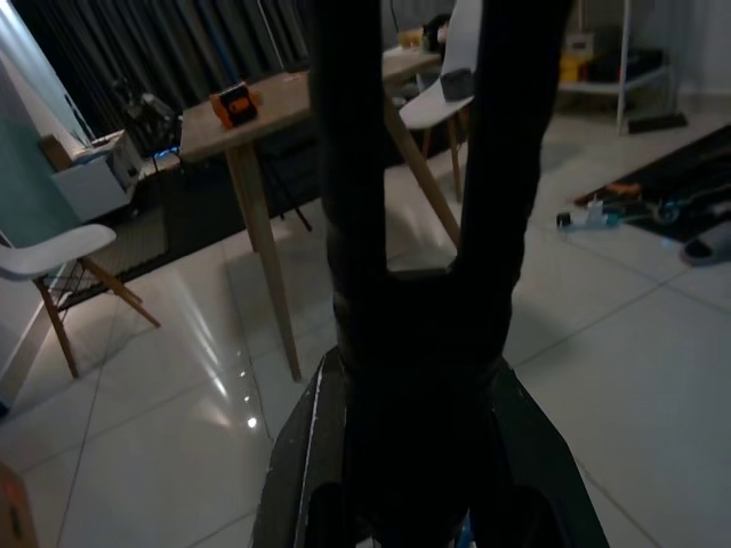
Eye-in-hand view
[request] Depth of pixel [230, 104] from the viewer (cm)?
[reply] 109.6 centimetres or so.
[request] Of pixel [539, 432] and pixel [246, 192], which is a longer way from the camera?
[reply] Probably pixel [246, 192].
[request] Say the depth of pixel [280, 319]. In cm, please.
[reply] I'd say 122.8 centimetres.
